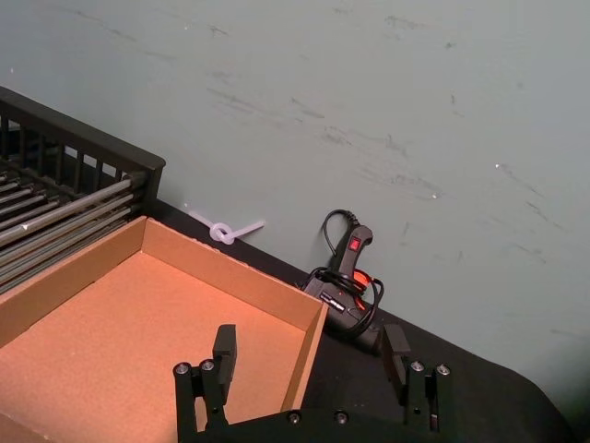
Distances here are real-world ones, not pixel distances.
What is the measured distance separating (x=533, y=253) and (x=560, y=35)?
0.193 m

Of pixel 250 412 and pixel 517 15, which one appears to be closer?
pixel 250 412

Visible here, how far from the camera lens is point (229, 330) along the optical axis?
173mm

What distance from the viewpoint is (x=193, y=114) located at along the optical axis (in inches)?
16.60

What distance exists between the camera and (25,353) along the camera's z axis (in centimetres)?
24.1

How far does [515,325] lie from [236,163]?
1.182ft

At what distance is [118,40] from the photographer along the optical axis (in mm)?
417

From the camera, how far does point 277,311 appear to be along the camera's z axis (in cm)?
35.9

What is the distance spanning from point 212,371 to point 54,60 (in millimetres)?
490

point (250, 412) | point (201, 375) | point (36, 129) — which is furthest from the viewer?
point (36, 129)

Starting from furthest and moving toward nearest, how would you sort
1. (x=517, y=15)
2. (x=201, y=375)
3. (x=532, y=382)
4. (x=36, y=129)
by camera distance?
1. (x=532, y=382)
2. (x=36, y=129)
3. (x=517, y=15)
4. (x=201, y=375)

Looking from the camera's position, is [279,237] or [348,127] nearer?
[348,127]

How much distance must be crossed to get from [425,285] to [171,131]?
35.0 centimetres

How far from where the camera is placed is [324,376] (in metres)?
0.319

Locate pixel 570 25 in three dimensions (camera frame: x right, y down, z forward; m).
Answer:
(0.216, -0.159, 0.285)

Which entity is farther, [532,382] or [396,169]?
[532,382]

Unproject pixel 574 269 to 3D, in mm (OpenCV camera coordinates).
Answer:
(271, 42, 350)

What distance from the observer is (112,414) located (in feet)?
0.748

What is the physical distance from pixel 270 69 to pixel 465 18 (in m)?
0.184

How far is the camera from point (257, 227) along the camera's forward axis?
44.4cm

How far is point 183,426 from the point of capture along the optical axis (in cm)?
13.4

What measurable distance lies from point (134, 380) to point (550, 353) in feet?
1.363

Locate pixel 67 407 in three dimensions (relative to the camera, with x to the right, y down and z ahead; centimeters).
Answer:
(-14.2, 11.2, 22.3)
